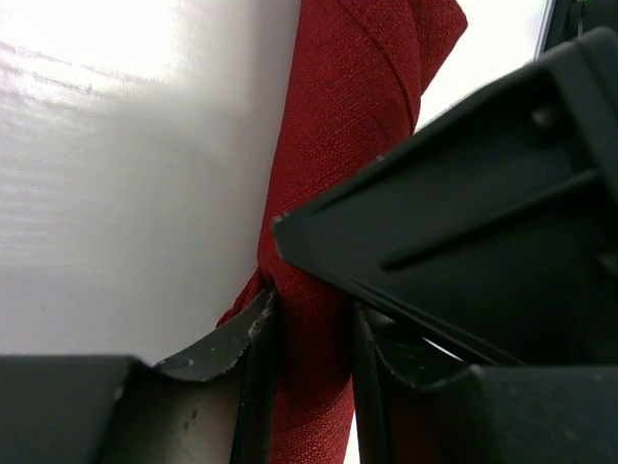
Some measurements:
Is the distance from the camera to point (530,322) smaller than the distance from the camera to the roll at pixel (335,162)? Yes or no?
yes
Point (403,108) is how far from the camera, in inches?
Point (403,108) sits about 4.9 in away.
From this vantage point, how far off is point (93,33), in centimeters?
Close to 9.7 cm.
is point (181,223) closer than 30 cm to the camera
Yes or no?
yes
